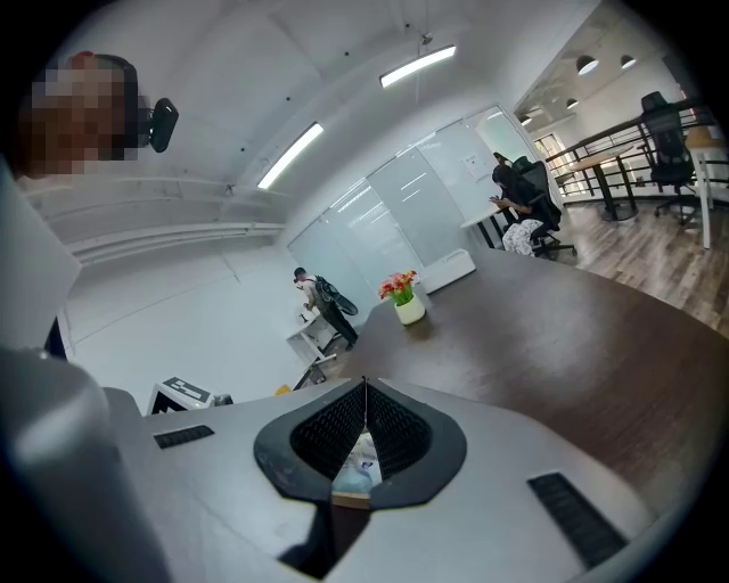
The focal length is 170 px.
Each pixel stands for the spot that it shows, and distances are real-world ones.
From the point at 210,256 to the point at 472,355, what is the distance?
3307mm

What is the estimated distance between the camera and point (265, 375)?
211.4 centimetres

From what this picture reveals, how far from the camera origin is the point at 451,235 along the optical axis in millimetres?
2692

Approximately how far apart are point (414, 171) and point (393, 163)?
38.3 centimetres

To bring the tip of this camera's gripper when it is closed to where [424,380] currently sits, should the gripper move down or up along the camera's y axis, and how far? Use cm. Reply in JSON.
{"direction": "down", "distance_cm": 13.8}

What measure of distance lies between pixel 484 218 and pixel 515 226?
0.514 metres

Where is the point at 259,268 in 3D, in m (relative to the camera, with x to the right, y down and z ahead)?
(-1.983, -0.455, 2.864)

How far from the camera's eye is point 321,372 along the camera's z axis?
7.691ft

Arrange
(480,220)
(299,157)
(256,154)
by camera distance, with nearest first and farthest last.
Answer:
(480,220) < (256,154) < (299,157)

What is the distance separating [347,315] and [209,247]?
286.1 cm

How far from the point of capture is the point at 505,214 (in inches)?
70.58

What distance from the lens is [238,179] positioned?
2.186 metres

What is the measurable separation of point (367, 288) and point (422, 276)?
255.2cm

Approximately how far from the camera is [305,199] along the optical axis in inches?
120.78

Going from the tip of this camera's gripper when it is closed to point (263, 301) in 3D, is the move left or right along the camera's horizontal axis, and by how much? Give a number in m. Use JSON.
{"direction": "left", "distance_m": 1.737}

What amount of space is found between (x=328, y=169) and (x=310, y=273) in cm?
211.3

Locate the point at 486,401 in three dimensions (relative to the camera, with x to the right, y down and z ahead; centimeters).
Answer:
(18.9, 17.1, 21.2)

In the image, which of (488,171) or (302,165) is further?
(302,165)

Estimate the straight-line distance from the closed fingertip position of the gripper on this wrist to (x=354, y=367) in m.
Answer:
0.511

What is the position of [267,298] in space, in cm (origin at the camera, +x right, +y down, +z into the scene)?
(-172.1, 10.6, 273.8)

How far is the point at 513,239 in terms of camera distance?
1.343 metres

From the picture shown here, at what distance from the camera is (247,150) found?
1960mm

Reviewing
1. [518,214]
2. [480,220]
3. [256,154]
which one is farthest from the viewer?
[256,154]

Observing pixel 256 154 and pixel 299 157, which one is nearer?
pixel 256 154

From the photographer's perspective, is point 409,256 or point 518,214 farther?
point 409,256

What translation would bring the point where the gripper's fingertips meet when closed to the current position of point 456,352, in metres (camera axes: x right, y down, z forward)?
(0.211, 0.083, 0.250)

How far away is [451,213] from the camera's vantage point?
2585 millimetres
